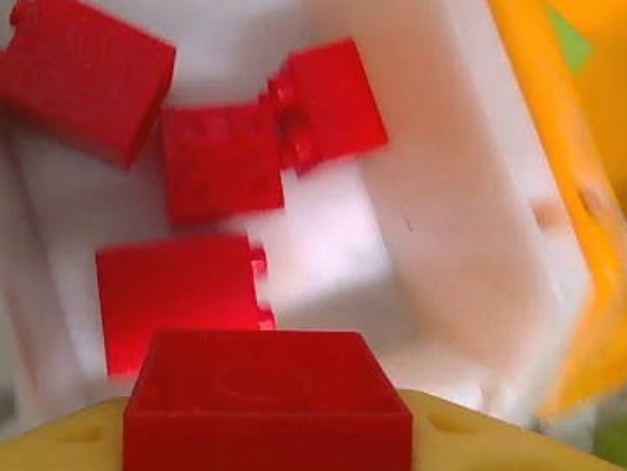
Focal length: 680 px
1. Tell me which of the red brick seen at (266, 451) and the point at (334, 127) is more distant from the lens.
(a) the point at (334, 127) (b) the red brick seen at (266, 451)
a
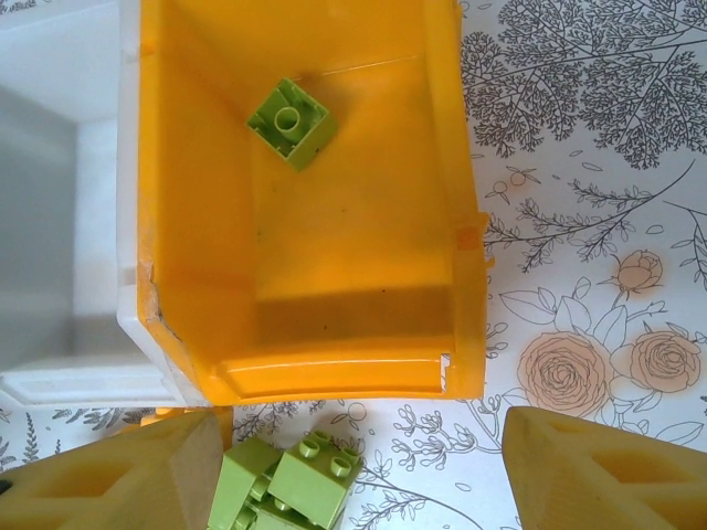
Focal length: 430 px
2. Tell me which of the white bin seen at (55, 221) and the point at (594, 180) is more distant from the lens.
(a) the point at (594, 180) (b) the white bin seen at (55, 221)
b
